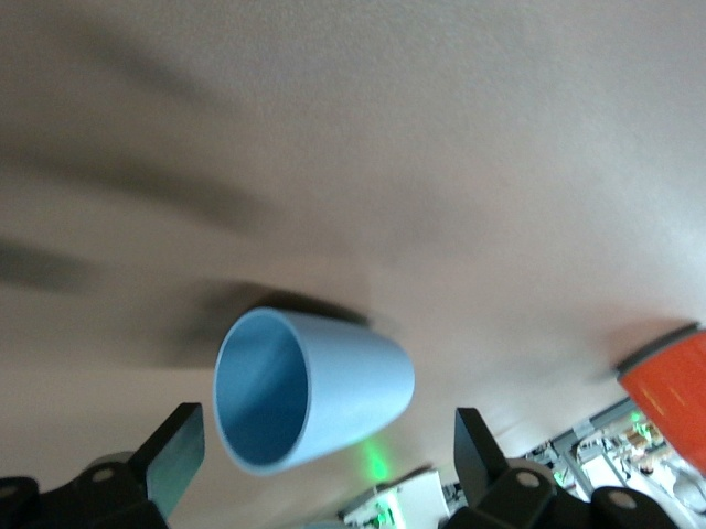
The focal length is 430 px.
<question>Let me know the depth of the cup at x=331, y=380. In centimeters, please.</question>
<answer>19.8 centimeters</answer>
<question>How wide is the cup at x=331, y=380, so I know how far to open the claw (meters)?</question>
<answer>0.110 meters</answer>
